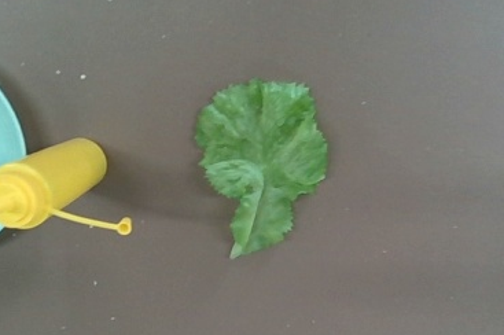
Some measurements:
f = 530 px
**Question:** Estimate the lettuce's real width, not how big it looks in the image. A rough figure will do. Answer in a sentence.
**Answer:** The physical width of the lettuce comes out to 4 inches.

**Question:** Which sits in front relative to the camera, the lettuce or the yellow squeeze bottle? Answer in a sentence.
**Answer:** Measured from the camera, the closer of the lettuce and the yellow squeeze bottle is the yellow squeeze bottle.

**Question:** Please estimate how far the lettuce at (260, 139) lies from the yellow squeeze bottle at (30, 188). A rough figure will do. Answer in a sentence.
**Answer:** Taking depth into account, the lettuce at (260, 139) and the yellow squeeze bottle at (30, 188) are 8 inches apart.

